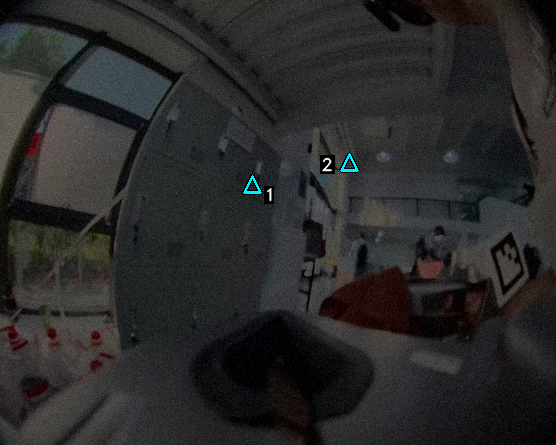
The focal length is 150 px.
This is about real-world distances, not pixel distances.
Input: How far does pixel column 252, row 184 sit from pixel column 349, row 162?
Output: 657 centimeters
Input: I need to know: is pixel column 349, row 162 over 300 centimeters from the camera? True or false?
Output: true
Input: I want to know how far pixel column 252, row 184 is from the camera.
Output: 98 centimeters
